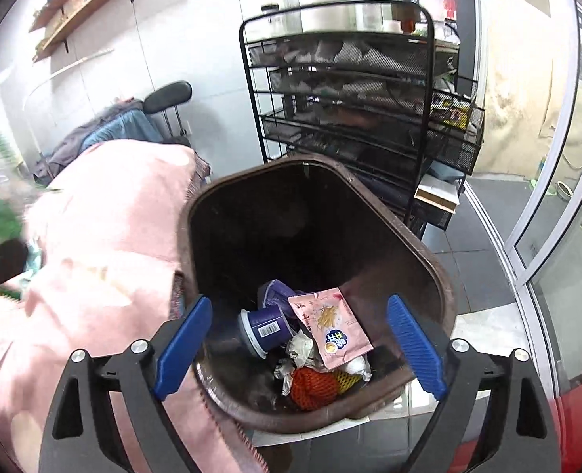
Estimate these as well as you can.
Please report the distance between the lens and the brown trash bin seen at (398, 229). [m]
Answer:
About 0.215 m
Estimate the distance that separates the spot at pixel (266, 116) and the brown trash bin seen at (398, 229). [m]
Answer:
About 0.560 m
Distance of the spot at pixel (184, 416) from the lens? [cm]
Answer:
About 11.4 cm
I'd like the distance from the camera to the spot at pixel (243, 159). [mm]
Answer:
About 1355 mm
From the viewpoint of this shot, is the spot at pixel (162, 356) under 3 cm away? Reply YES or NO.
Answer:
NO
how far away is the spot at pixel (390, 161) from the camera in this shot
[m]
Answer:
About 0.473 m
